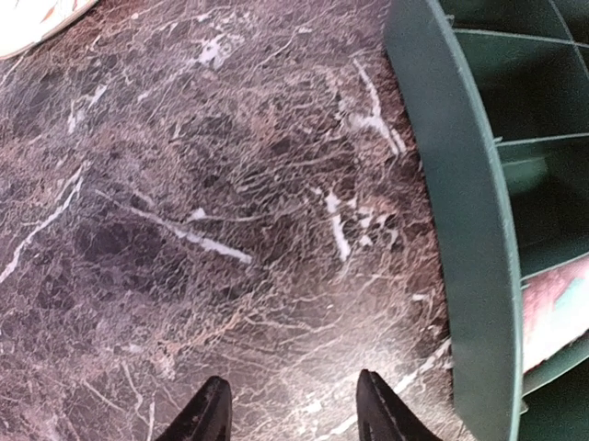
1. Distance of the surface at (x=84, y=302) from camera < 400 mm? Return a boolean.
True
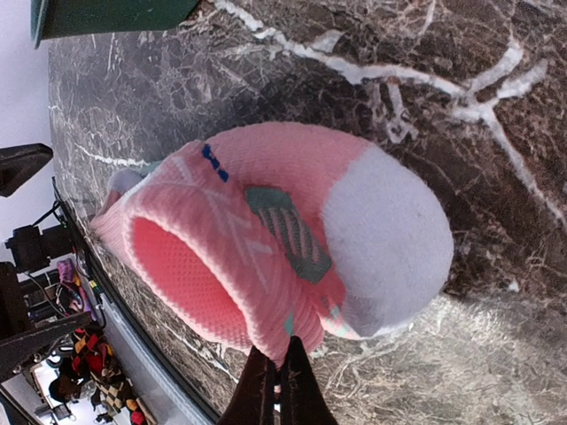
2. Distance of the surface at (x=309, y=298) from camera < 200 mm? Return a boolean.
True
